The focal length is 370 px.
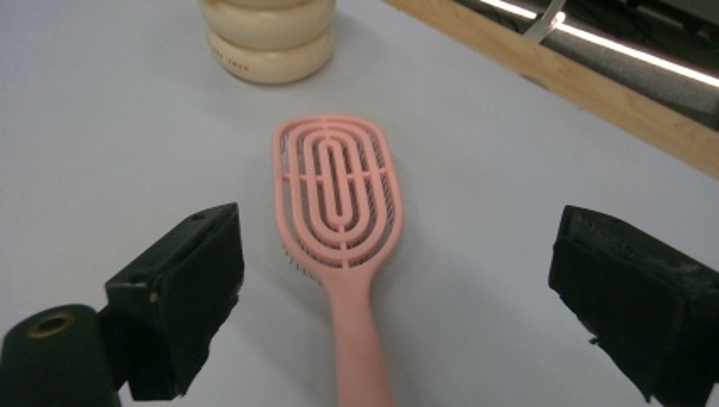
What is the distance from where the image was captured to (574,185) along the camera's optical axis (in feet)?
0.905

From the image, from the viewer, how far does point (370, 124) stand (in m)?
0.243

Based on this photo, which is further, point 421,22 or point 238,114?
point 421,22

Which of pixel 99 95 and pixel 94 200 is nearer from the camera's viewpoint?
pixel 94 200

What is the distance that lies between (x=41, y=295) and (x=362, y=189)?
18.3cm

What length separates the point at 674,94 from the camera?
1.368m

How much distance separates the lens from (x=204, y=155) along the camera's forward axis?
25.6cm

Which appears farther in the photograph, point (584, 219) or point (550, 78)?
point (550, 78)

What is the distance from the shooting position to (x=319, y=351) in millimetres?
197

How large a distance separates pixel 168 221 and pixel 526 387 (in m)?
0.228

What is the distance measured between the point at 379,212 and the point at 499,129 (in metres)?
0.153

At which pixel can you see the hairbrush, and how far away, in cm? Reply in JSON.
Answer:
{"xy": [339, 211], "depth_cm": 21.1}

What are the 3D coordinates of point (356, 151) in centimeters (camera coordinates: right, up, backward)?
(-0.1, 3.2, -23.0)

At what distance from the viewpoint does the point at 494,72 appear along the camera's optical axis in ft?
1.112

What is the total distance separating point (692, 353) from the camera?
0.198 feet

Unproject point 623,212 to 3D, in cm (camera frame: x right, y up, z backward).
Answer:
(19.3, -0.7, -26.7)

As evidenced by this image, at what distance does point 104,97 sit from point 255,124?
115 mm

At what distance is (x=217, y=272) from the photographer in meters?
0.079
